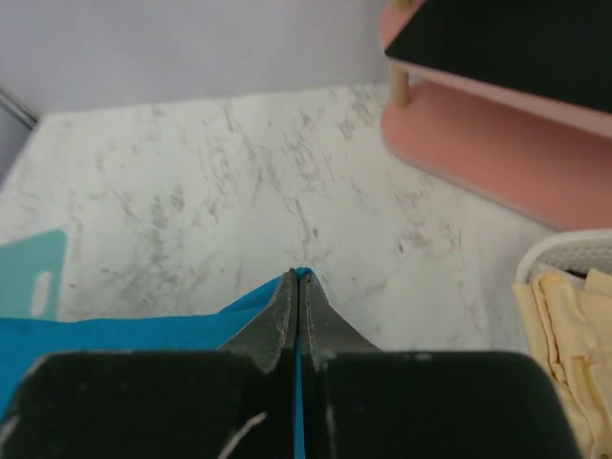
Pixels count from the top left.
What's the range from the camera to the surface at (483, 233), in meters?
Its depth is about 0.515 m.
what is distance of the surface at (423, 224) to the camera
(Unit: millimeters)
Somewhere near 540 mm.
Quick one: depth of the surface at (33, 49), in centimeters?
About 71.8 cm from the camera.
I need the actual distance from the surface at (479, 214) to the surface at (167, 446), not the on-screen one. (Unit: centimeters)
Just about 56.5 cm.
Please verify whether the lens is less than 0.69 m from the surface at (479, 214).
yes
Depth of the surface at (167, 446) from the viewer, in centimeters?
The depth is 2.9 cm.
